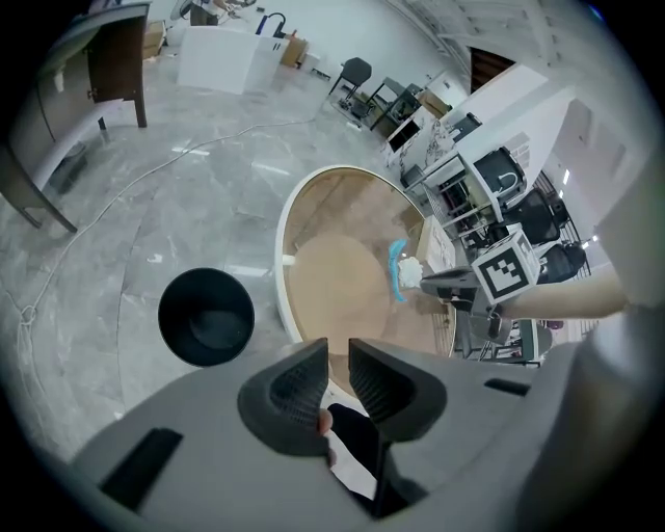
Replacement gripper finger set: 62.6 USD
Please compute the straight-line distance between the black trash bin seen at 207,318 and the surface at 434,241. Answer: 76.8cm
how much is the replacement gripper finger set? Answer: The replacement gripper finger set costs 62.6 USD.
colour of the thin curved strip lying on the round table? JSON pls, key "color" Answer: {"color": "blue"}
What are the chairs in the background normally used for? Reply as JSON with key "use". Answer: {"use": "sitting"}
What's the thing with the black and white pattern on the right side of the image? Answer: A cube with a fiducial marker
how far away is the black trash bin seen at 207,318 from the camera in this shot Answer: 42.9cm
